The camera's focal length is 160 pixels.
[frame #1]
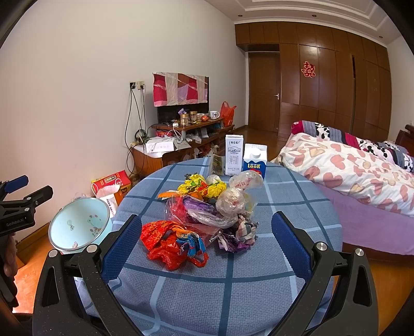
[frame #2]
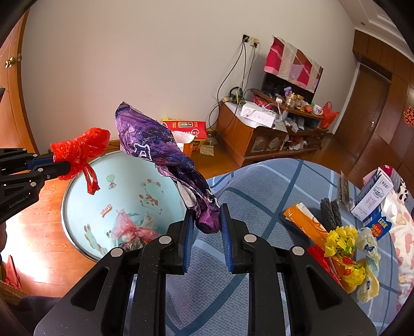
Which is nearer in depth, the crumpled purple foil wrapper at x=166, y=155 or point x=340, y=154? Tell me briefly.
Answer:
Closer: the crumpled purple foil wrapper at x=166, y=155
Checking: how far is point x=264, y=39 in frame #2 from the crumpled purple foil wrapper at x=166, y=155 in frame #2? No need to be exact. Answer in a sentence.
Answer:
They're about 1614 millimetres apart.
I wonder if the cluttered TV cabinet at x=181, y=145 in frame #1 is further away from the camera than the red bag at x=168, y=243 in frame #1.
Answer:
yes
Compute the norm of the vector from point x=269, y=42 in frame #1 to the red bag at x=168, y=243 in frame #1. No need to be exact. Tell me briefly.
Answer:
Best guess: 3817 millimetres.
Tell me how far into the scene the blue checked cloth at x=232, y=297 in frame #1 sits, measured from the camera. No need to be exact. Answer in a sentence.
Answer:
The blue checked cloth at x=232, y=297 in frame #1 sits about 176 millimetres away.
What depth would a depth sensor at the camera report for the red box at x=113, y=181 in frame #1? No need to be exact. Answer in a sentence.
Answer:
It's 1221 millimetres away.
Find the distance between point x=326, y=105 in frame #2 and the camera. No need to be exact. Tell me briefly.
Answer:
Approximately 1490 millimetres.
